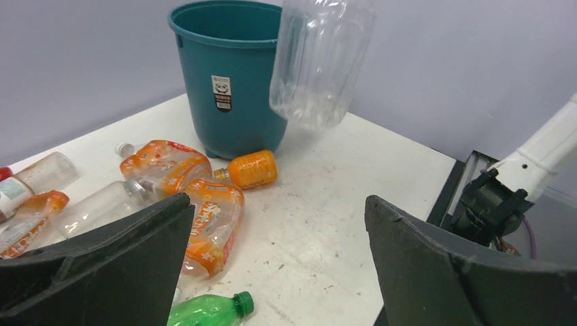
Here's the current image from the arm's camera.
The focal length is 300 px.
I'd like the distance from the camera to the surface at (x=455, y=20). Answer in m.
Around 0.630 meters.
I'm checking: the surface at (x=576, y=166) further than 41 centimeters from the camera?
Yes.
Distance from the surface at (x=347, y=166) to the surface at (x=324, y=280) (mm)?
Around 285 millimeters.
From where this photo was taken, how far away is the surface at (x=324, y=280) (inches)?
Around 18.1 inches.
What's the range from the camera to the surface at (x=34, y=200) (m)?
Around 0.475 meters.
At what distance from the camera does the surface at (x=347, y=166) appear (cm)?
Around 66.7 centimeters.
